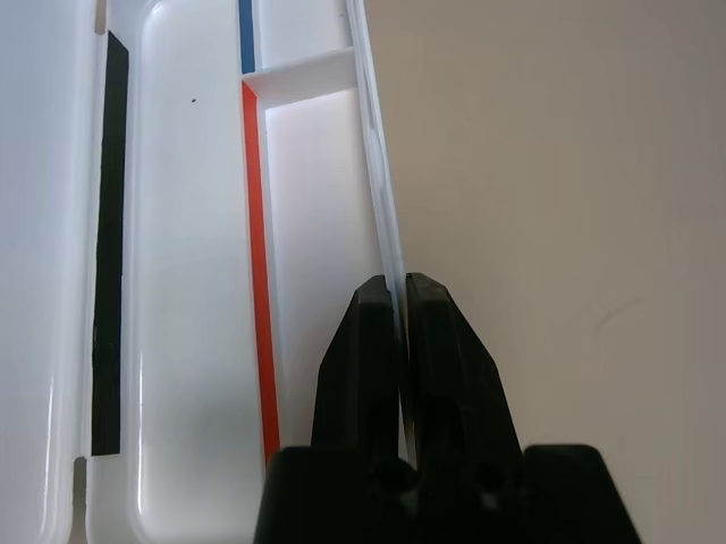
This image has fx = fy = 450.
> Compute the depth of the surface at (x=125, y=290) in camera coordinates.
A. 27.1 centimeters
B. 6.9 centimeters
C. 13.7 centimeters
C
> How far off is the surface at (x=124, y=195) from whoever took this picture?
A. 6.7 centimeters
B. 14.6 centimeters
B
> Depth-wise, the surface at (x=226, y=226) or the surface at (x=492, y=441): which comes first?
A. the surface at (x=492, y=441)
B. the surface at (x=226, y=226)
A
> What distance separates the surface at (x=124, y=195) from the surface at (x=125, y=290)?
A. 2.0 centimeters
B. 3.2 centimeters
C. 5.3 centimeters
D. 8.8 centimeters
B
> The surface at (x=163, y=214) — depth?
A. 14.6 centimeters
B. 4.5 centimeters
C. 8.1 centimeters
A
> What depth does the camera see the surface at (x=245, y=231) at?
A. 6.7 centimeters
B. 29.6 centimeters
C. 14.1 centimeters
C
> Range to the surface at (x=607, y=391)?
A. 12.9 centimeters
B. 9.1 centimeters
A
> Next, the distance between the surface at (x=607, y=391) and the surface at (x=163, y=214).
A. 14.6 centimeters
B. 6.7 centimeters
A
